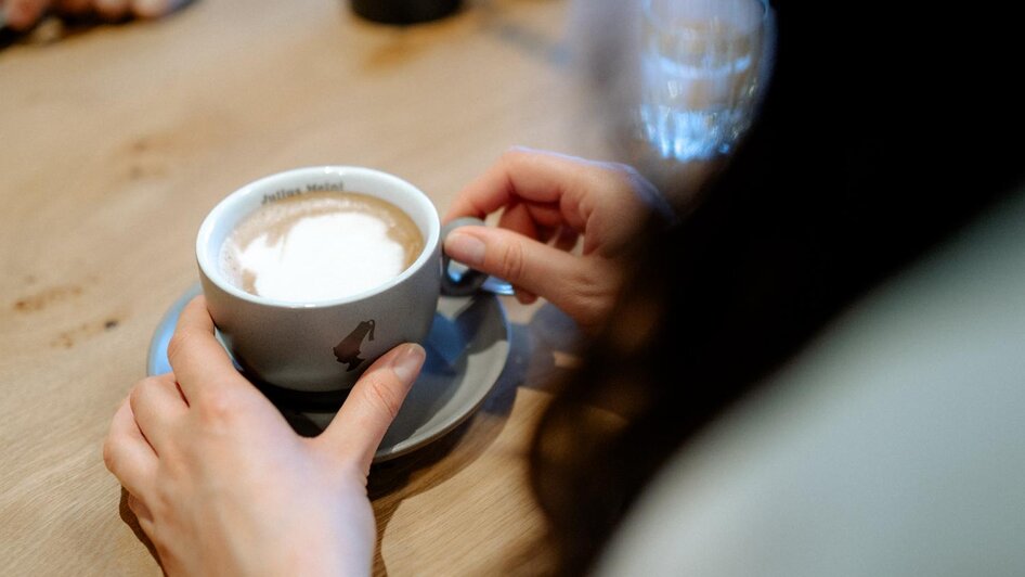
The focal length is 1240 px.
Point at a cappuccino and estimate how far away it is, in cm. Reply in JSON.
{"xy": [320, 247], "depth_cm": 53.6}
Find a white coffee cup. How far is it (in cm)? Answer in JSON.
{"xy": [322, 322], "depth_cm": 48.4}
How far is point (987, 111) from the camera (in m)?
0.352
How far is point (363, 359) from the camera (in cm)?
50.5
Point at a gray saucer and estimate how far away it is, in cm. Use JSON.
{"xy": [436, 387], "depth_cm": 53.1}
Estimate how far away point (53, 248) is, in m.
0.628
